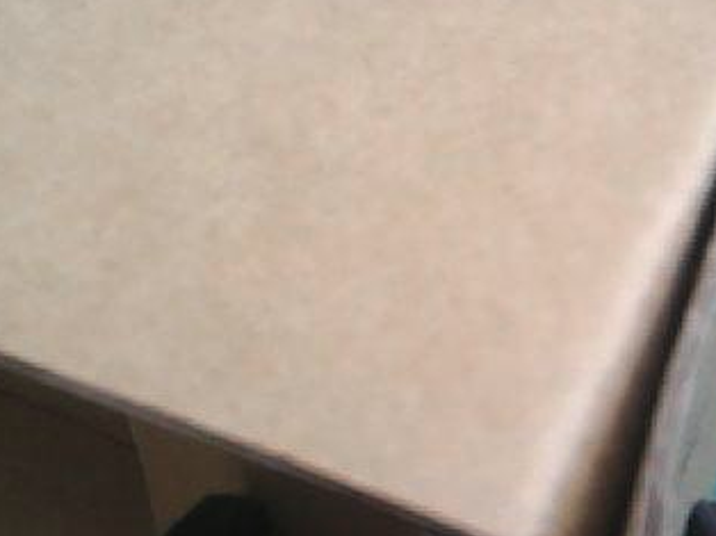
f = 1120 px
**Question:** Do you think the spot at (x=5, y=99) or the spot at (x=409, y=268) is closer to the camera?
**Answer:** spot at (x=409, y=268)

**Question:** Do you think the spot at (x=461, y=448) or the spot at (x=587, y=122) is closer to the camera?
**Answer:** spot at (x=461, y=448)

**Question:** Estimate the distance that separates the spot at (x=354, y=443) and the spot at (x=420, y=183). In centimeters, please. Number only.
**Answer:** 2.9

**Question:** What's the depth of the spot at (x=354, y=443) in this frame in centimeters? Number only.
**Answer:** 8.8

